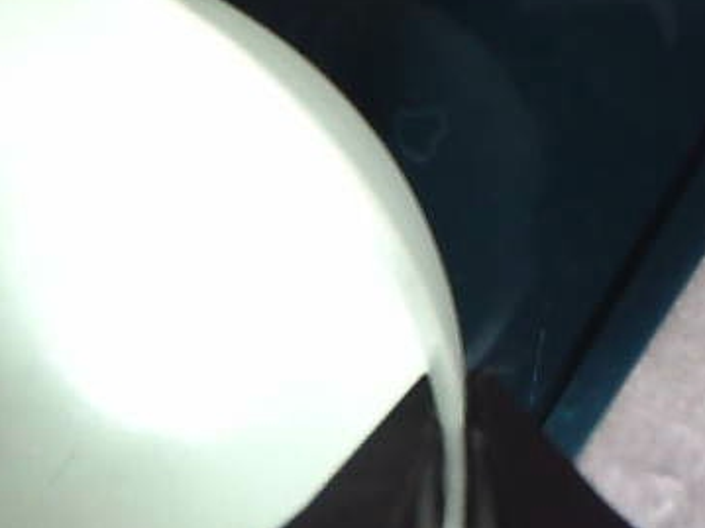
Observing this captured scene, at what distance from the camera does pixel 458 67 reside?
0.178 metres

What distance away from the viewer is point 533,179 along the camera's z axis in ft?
0.590

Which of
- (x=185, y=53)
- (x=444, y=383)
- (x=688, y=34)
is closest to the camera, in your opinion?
(x=444, y=383)

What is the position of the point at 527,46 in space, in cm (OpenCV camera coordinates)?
(3.5, -4.4, 17.4)

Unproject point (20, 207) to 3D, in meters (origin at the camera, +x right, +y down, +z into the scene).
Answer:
(-0.059, -0.011, 0.169)

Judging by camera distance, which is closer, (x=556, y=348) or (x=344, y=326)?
(x=344, y=326)

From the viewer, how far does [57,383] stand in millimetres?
182

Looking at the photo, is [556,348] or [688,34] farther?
[556,348]

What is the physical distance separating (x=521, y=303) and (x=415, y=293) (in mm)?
84

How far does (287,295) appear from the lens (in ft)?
0.532

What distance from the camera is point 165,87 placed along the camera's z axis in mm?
146

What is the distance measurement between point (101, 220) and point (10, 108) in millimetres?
25

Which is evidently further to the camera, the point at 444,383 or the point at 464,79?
the point at 464,79

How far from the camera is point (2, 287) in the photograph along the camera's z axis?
0.176 m

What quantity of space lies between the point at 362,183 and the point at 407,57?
0.081 meters

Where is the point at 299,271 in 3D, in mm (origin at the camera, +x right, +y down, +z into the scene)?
(-9, 1, 158)

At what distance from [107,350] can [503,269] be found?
80 millimetres

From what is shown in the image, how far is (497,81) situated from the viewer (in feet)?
0.580

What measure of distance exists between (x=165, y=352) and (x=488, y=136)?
0.076 m

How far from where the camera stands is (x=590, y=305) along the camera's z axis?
0.600 feet

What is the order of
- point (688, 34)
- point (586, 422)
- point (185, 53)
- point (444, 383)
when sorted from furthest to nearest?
1. point (586, 422)
2. point (688, 34)
3. point (185, 53)
4. point (444, 383)

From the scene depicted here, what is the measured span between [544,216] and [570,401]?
0.039m

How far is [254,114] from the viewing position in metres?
0.143
